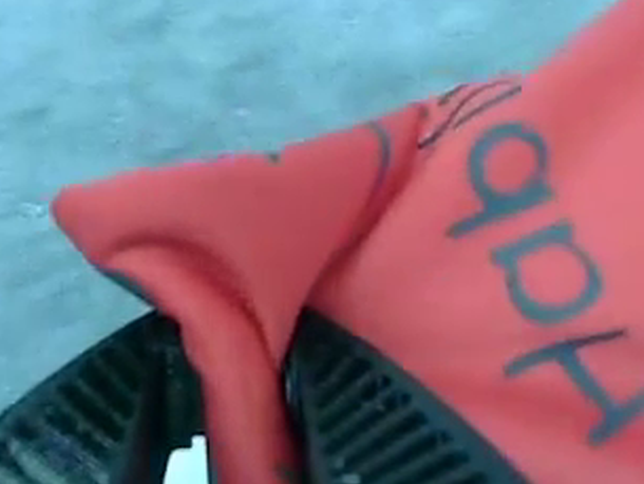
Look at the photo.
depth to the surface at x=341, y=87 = 267 mm
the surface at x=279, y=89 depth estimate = 256 mm
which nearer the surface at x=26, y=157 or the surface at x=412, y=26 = the surface at x=26, y=157
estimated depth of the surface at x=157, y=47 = 243 mm
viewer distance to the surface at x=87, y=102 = 227 mm
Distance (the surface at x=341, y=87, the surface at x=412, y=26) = 39 mm
